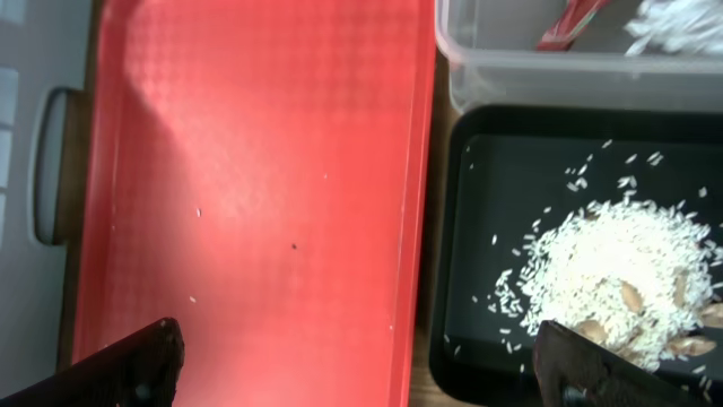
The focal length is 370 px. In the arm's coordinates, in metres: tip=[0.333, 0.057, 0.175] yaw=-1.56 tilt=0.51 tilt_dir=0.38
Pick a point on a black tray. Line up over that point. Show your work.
Black tray: at (521, 143)
Going straight down, the gripper lands at: (406, 261)
Error right in the image ≈ 0.079 m
Error up in the image ≈ 0.083 m
Image right, in the arm's axes = (cos(yaw), sin(yaw)) = (cos(-1.56), sin(-1.56)) = (0.011, -1.000)
Image up, in the arm's axes = (-sin(yaw), cos(yaw)) = (1.000, 0.011)
Move = error right × image right + error up × image up = 0.079 × (0.011, -1.000) + 0.083 × (1.000, 0.011) = (0.084, -0.078) m
Goal = tip + move = (0.333, 0.057) + (0.084, -0.078) = (0.417, -0.021) m
Distance to move = √(0.084² + (-0.078)²) = 0.115 m
Already lined up (within 0.02 m)? 0.115 ≥ 0.02, so no
